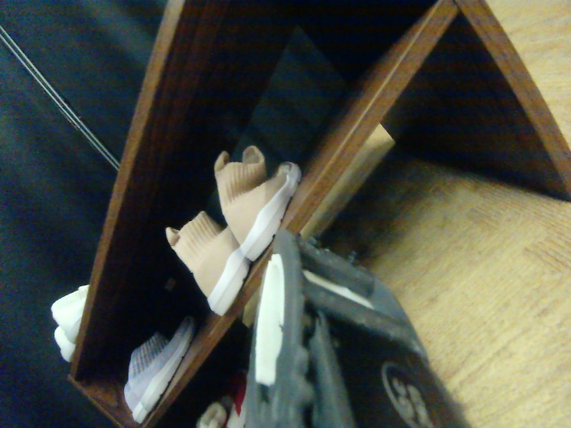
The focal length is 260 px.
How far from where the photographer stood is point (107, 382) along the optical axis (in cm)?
36.8

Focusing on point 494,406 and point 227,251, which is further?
point 227,251

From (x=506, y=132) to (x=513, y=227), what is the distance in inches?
2.70

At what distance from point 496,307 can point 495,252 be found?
0.126ft

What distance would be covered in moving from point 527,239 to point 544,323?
54mm

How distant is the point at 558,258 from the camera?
5.99 inches

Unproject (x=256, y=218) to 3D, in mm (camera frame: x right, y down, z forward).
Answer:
(-9, 20, 195)

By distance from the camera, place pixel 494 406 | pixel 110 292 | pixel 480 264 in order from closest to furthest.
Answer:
pixel 494 406
pixel 480 264
pixel 110 292

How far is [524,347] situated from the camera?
5.58 inches

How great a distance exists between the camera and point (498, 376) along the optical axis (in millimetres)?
144

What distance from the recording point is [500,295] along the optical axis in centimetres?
16.7

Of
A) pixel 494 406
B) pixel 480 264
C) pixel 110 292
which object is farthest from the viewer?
pixel 110 292

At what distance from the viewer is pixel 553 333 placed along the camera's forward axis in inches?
5.28

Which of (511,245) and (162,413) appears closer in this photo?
(511,245)

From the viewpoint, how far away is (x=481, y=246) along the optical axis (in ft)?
0.643

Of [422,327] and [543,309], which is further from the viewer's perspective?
[422,327]

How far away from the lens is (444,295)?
0.650 ft

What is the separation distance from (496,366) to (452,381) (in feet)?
0.090

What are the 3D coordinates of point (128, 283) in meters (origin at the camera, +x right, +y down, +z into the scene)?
(-0.165, 0.106, 0.316)

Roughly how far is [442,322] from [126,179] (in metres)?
0.253

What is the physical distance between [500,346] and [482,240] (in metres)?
0.074

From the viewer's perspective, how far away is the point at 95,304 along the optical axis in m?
0.276

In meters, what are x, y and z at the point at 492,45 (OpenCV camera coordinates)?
(0.103, -0.068, 0.124)
